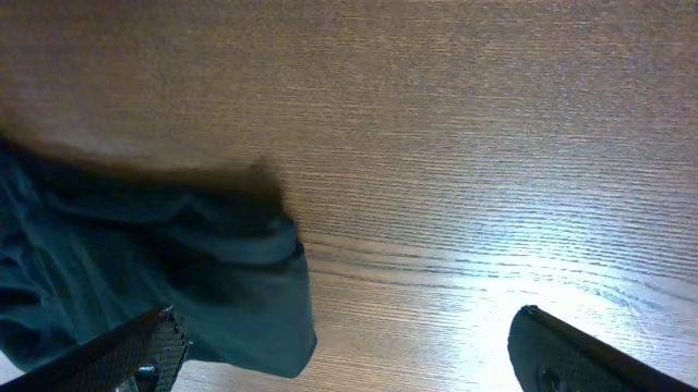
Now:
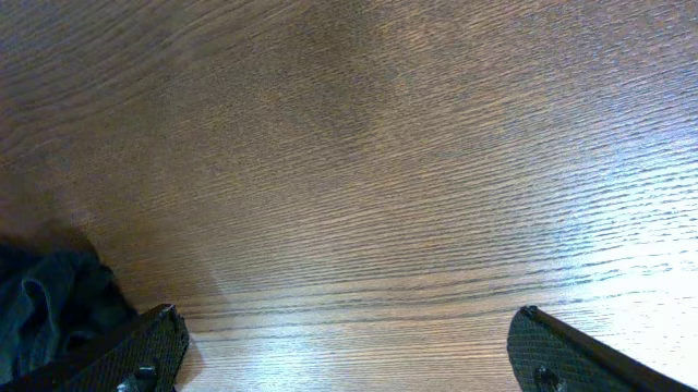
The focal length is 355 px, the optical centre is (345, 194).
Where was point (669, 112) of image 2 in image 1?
[591, 167]
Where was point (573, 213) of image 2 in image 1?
[504, 222]
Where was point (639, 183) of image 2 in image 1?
[555, 212]
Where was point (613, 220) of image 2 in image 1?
[529, 235]
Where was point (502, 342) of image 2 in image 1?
[417, 311]
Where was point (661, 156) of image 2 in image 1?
[575, 197]
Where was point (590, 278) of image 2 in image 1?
[498, 274]
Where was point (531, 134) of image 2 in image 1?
[498, 152]
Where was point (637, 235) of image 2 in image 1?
[540, 250]
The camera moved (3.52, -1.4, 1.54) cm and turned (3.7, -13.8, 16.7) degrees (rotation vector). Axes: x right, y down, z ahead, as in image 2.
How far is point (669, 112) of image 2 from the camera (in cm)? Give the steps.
Same point in image 1: (591, 167)
Lens distortion: small
With the camera's turn undone = (591, 167) rotated by (-3.7, 13.8, -16.7) degrees = (720, 87)
Shift in x = 720 - 669 = 51 px
Pixels from centre = 720 - 345 = 375 px
Depth = (focal length · move right - pixels from centre · move ahead) / shift = (355 · 3.52 - 375 · 1.54) / 51 = (1249.6 - 577.5) / 51 = 672.1 / 51 = 13.2 cm
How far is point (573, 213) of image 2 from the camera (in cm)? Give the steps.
Same point in image 1: (504, 222)
Lens distortion: small
With the camera's turn undone = (504, 222) rotated by (-3.7, 13.8, -16.7) degrees = (627, 183)
Shift in x = 627 - 573 = 54 px
Pixels from centre = 627 - 345 = 282 px
Depth = (focal length · move right - pixels from centre · move ahead) / shift = (355 · 3.52 - 282 · 1.54) / 54 = (1249.6 - 434.28) / 54 = 815.32 / 54 = 15.1 cm
